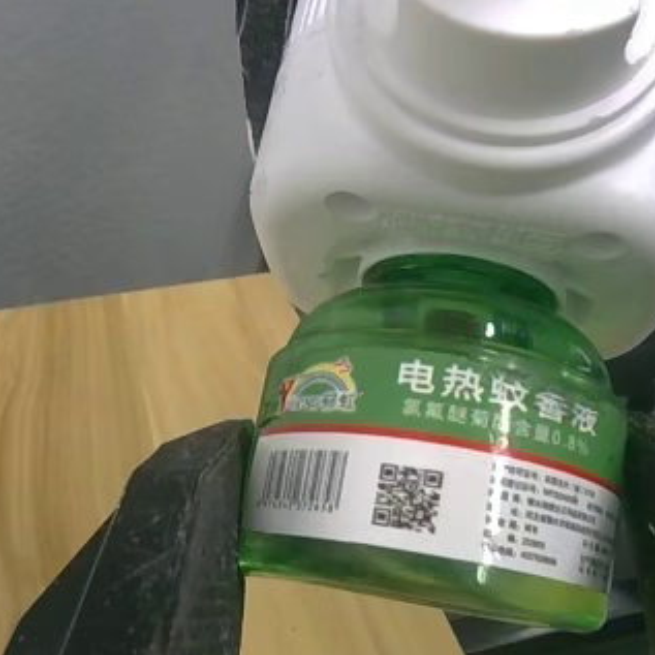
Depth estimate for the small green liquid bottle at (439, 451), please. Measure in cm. Roughly 8.1 cm
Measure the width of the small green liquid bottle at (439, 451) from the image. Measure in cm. Roughly 4.0 cm
